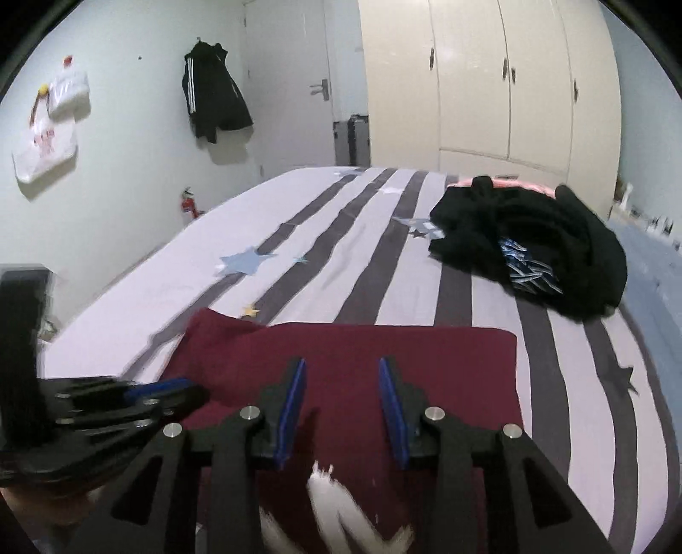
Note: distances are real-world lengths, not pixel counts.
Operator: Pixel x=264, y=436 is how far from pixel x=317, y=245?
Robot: Approx. 36.3cm.
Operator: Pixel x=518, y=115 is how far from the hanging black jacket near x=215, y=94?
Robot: Approx. 204.6cm.
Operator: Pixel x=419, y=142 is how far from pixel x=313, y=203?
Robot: Approx. 102.8cm.
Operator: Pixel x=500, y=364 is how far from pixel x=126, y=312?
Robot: Approx. 47.5cm.
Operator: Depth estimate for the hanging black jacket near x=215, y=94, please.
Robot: Approx. 139.9cm.
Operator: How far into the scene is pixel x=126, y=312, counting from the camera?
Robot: Approx. 31.6cm.
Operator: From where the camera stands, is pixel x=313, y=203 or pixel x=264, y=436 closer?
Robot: Pixel x=264, y=436.
